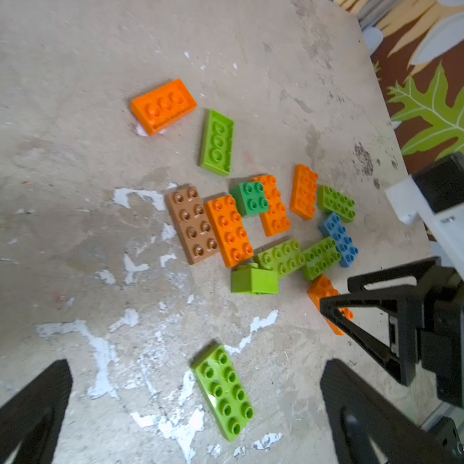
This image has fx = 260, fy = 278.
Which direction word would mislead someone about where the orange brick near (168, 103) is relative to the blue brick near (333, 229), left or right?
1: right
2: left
1
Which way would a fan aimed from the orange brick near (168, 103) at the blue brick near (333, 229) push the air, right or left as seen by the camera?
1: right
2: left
1
